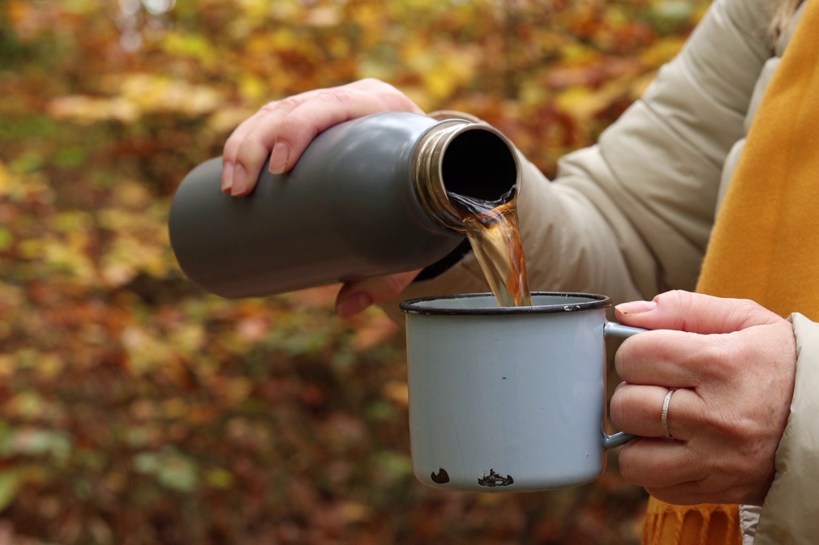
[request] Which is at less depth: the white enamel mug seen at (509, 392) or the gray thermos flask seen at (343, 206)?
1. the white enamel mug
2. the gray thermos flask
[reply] 1
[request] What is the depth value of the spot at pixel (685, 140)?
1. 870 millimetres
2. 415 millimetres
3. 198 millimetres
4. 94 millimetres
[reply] 1
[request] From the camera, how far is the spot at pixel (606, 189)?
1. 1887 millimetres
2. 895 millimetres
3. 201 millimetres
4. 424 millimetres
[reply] 2
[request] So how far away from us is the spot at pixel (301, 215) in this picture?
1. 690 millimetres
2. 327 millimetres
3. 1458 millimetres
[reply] 1
